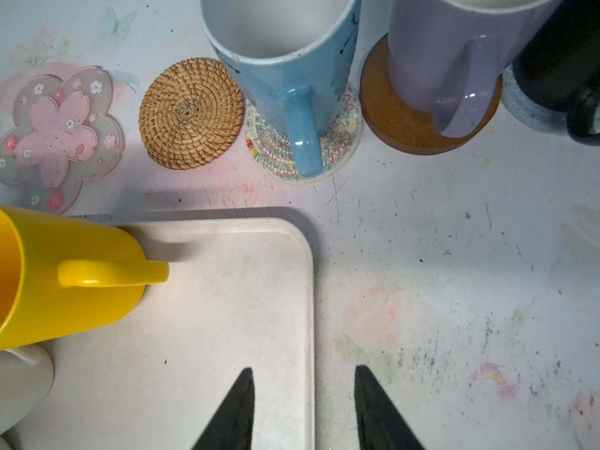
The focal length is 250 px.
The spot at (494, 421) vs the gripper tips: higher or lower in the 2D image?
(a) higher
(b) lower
(b) lower
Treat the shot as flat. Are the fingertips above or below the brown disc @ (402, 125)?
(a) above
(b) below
(b) below
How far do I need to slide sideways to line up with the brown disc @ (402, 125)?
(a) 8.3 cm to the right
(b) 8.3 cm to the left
(a) 8.3 cm to the right
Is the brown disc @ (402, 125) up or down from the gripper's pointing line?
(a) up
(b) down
(a) up
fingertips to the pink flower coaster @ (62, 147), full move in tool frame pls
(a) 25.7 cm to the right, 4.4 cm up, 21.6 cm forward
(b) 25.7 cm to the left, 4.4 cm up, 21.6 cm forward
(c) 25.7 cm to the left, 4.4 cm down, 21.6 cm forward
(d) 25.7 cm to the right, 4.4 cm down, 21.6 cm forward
(b) 25.7 cm to the left, 4.4 cm up, 21.6 cm forward
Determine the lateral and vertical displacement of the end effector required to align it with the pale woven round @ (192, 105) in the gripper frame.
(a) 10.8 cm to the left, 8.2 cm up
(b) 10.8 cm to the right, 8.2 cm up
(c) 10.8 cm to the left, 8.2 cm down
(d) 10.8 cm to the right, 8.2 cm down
(a) 10.8 cm to the left, 8.2 cm up
